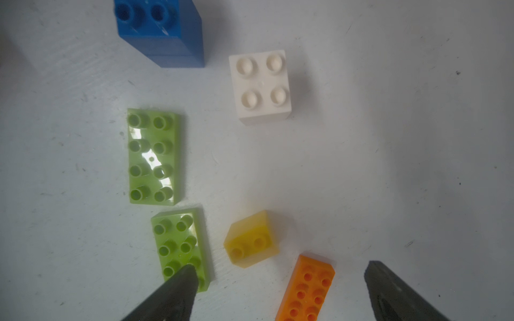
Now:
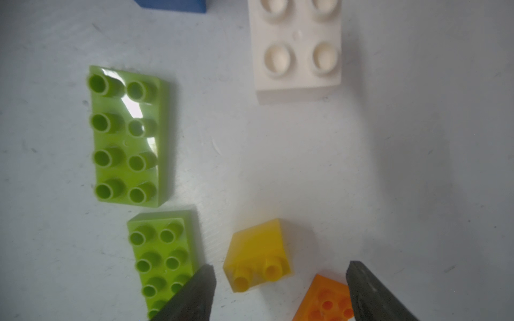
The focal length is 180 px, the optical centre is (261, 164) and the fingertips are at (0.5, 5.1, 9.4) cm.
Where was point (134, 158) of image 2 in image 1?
[157, 169]
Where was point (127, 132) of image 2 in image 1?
[152, 151]
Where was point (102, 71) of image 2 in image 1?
[136, 111]
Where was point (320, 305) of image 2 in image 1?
[302, 277]
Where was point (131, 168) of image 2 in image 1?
[155, 176]
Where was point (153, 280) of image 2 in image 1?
[170, 263]
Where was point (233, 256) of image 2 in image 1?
[231, 240]
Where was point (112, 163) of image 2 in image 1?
[142, 173]
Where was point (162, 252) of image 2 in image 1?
[177, 241]
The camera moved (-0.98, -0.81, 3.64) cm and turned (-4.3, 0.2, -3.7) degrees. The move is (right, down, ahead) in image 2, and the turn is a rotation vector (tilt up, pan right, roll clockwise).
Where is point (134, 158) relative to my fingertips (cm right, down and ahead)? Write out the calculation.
Same point in image 1: (157, 169)
Lens distortion: small
Corrected for the turn = (157, 169) rotated by (4.3, -0.2, 3.7) degrees = (156, 149)
Parallax in x = 156 - 134 = 22 px
Pixels from centre = 156 - 261 = -105 px
Depth = (focal length · move right - pixels from centre · move ahead) / parallax = (180 · (-0.98) - (-105) · 3.64) / 22 = (-176.4 - (-382.2)) / 22 = 205.8 / 22 = 9.4 cm
Right of the camera = (x - centre x) · depth / focal length = (134 - 261) · 9.4 / 180 = -6.6 cm
Down from the camera = (y - centre y) · depth / focal length = (158 - 164) · 9.4 / 180 = -0.3 cm
Offset = (right, down, depth) - fingertips = (-6.6, -0.3, 9.4) - (0.5, 5.1, 9.4) = (-7.1, -5.4, 0.0) cm
Between the fingers? no
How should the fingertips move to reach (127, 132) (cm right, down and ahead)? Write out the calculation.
Same point in image 1: (152, 151)
Lens distortion: small
Corrected for the turn = (152, 151) rotated by (4.3, -0.2, 3.7) degrees = (152, 130)
Parallax in x = 152 - 127 = 25 px
Pixels from centre = 152 - 261 = -109 px
Depth = (focal length · move right - pixels from centre · move ahead) / parallax = (180 · (-0.98) - (-109) · 3.64) / 25 = (-176.4 - (-396.76)) / 25 = 220.36 / 25 = 8.8 cm
Right of the camera ≈ -6.6 cm
Down from the camera ≈ -1.4 cm
Offset = (right, down, depth) - fingertips = (-6.6, -1.4, 8.8) - (0.5, 5.1, 9.4) = (-7.1, -6.5, -0.6) cm
Between the fingers? no
